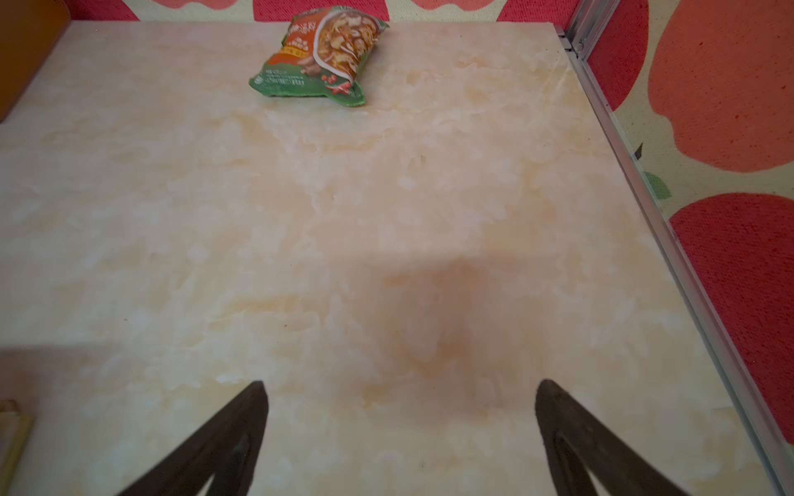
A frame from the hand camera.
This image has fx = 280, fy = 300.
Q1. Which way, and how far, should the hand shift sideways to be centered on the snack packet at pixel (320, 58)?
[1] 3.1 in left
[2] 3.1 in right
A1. 1

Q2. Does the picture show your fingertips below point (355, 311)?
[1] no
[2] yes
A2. 2

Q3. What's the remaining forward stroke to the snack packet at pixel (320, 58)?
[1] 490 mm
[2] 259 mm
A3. 2

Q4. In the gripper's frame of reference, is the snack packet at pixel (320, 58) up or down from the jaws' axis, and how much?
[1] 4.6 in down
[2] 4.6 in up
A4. 2

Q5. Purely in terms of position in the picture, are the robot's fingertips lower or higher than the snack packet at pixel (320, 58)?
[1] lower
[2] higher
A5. 1

